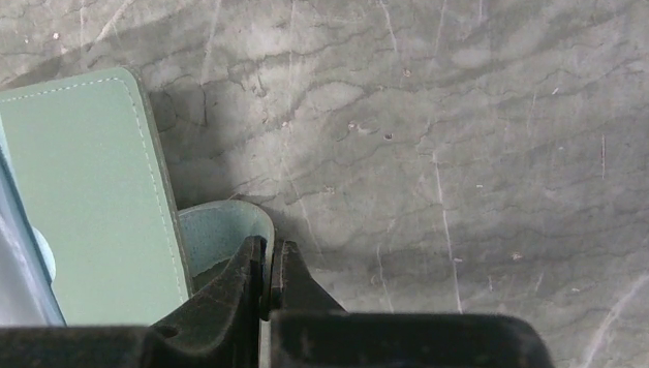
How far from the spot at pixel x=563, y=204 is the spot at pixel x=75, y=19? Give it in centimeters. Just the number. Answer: 15.9
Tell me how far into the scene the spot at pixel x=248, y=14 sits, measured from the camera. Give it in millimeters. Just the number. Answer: 130
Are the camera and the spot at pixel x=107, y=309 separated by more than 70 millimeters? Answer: yes
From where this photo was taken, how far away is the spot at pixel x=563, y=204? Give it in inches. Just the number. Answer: 5.5
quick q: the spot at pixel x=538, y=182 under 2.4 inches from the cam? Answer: no
